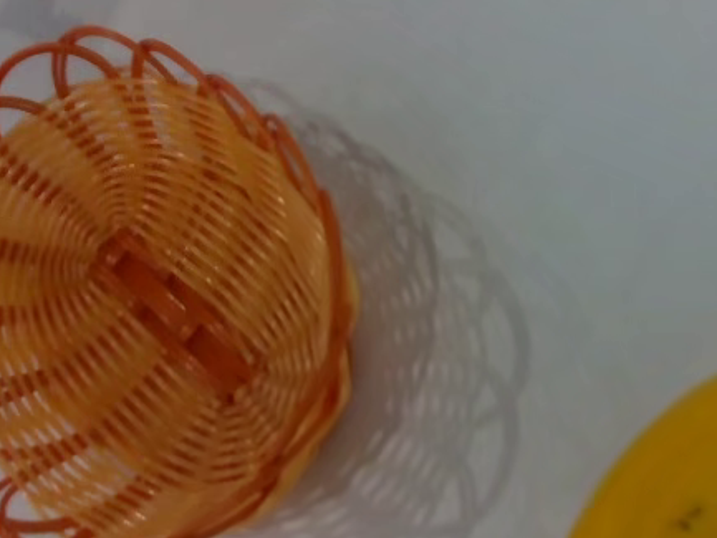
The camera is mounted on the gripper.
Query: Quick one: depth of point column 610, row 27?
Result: ~0.270 m.
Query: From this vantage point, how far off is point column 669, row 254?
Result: ~0.236 m.
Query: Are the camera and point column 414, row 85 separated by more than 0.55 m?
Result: No.
